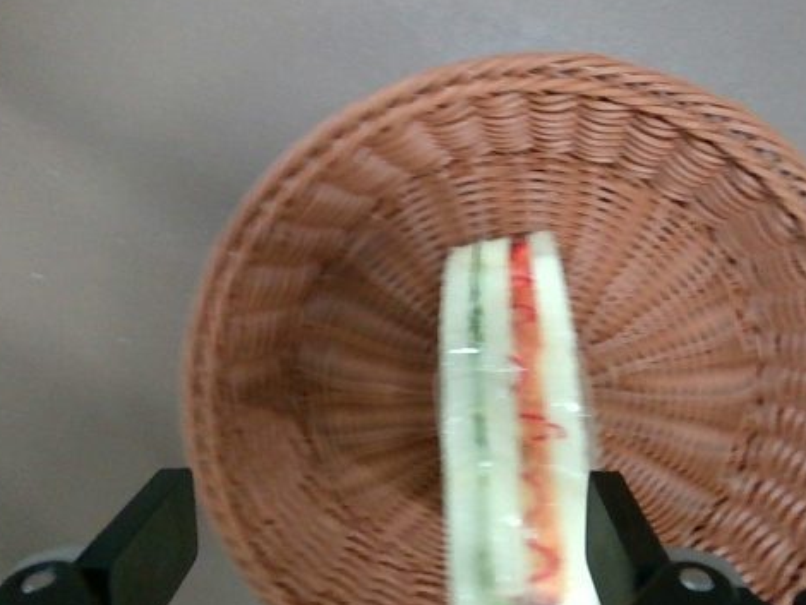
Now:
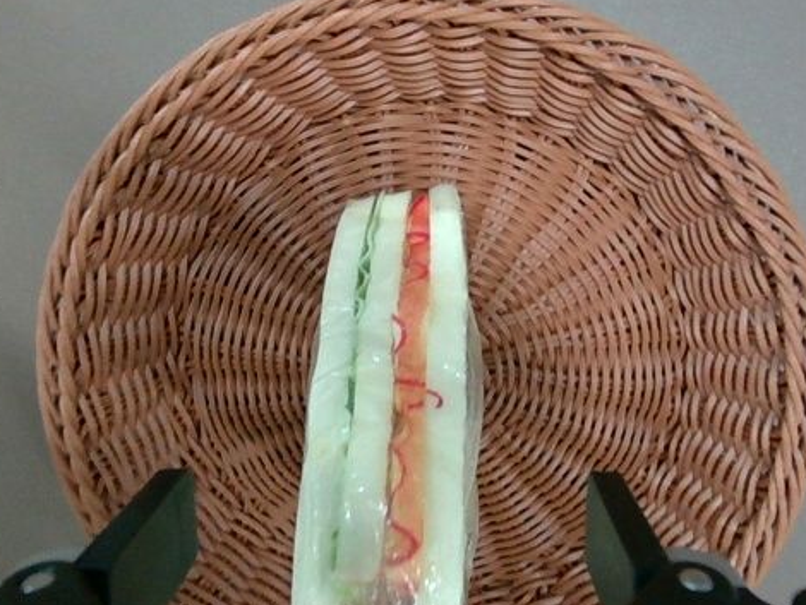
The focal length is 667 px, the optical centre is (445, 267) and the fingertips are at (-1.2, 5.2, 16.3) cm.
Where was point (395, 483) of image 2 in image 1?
[532, 509]
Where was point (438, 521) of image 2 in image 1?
[572, 540]
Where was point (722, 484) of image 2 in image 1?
[803, 488]
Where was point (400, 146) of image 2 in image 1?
[494, 195]
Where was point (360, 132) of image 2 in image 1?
[457, 184]
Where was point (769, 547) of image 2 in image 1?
out of view
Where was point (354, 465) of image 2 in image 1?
[494, 495]
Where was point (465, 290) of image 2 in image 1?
[571, 330]
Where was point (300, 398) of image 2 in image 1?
[408, 426]
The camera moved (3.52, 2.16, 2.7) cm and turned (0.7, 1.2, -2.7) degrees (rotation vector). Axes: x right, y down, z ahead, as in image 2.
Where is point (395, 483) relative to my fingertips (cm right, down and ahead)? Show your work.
Same point in image 1: (532, 509)
Lens distortion: small
Corrected for the turn = (532, 509) rotated by (-0.7, -1.2, 2.7) degrees = (506, 521)
Shift in x = 506 − 395 = 111 px
Pixels from centre = 506 − 445 = 61 px
Depth = (focal length × move right − pixels from centre × move ahead) / shift = (667 × 3.52 − 61 × 2.7) / 111 = (2347.84 − 164.7) / 111 = 2183.14 / 111 = 19.7 cm
Right of the camera = (x − centre x) × depth / focal length = (395 − 445) × 19.7 / 667 = -1.5 cm
Down from the camera = (y − centre y) × depth / focal length = (483 − 267) × 19.7 / 667 = 6.4 cm
From the fingertips = (right, down, depth) − fingertips = (-1.5, 6.4, 19.7) − (-1.2, 5.2, 16.3) = (-0.3, 1.2, 3.4) cm
Between the fingers? no
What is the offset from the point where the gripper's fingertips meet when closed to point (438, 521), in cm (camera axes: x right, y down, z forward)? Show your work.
Same point in image 1: (572, 540)
Lens distortion: small
Corrected for the turn = (572, 540) rotated by (-0.7, -1.2, 2.7) degrees = (545, 554)
Shift in x = 545 − 438 = 107 px
Pixels from centre = 545 − 445 = 100 px
Depth = (focal length × move right − pixels from centre × move ahead) / shift = (667 × 3.52 − 100 × 2.7) / 107 = (2347.84 − 270) / 107 = 2077.84 / 107 = 19.4 cm
Right of the camera = (x − centre x) × depth / focal length = (438 − 445) × 19.4 / 667 = -0.2 cm
Down from the camera = (y − centre y) × depth / focal length = (521 − 267) × 19.4 / 667 = 7.4 cm
From the fingertips = (right, down, depth) − fingertips = (-0.2, 7.4, 19.4) − (-1.2, 5.2, 16.3) = (1.0, 2.2, 3.1) cm
Between the fingers? no
